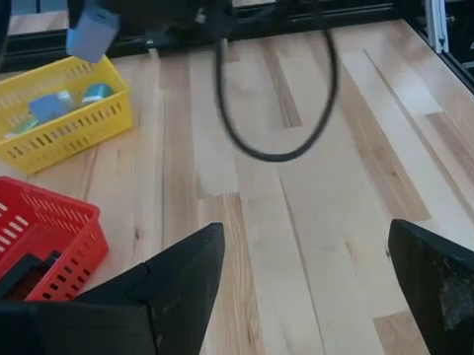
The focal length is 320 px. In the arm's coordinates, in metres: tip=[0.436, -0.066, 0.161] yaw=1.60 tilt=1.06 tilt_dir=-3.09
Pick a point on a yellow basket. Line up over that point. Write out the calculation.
Yellow basket: at (78, 129)
Where the gripper would land: (307, 353)
Gap right in the picture: about -0.237 m
Gap up in the picture: about 0.211 m
Picture right, in the arm's axes = (cos(yaw), sin(yaw)) = (cos(1.60), sin(1.60)) = (-0.029, 1.000)
Picture up, in the arm's axes = (-sin(yaw), cos(yaw)) = (-1.000, -0.029)
Move = gap right * picture right + gap up * picture up = -0.237 * (-0.029, 1.000) + 0.211 * (-1.000, -0.029) = (-0.204, -0.243) m
Target = tip + move = (0.436, -0.066) + (-0.204, -0.243) = (0.232, -0.309) m
Length of the move = sqrt((-0.204)^2 + (-0.243)^2) = 0.317 m
Lined up already (within 0.02 m)? 0.317 >= 0.02, so no
